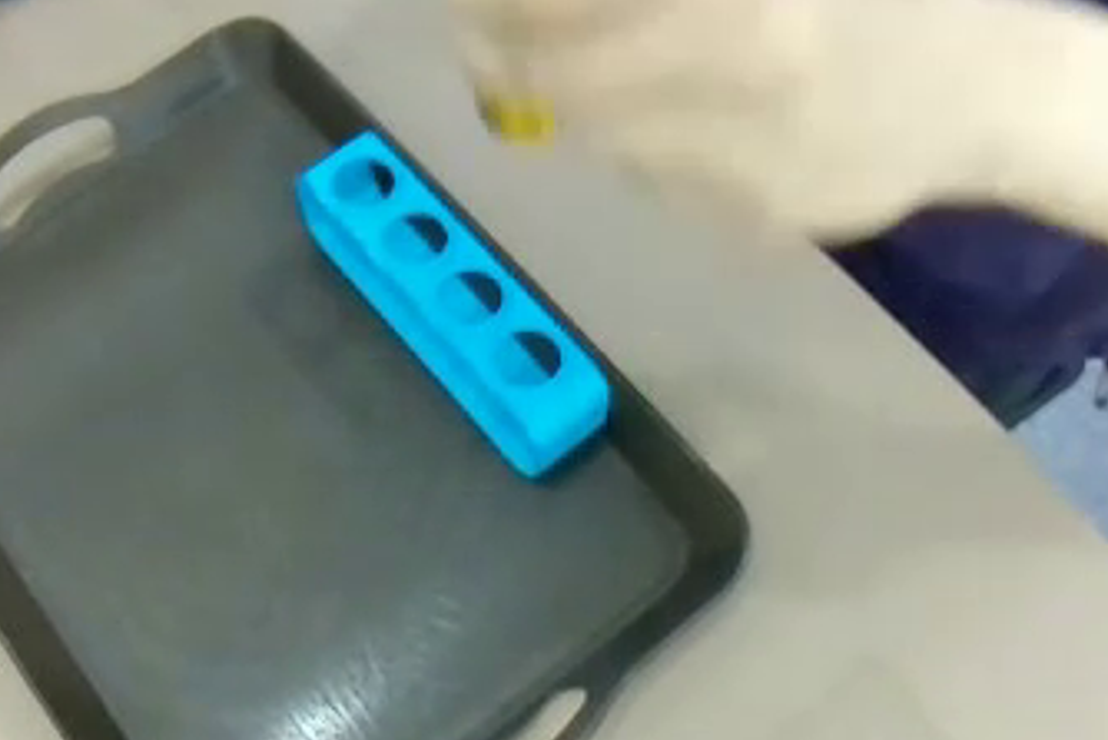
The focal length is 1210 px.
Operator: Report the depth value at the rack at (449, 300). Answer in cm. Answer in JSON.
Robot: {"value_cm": 50.7}
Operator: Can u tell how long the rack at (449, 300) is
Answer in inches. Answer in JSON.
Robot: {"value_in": 7.0}
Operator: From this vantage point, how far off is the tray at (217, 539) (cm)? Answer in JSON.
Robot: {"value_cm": 53.7}
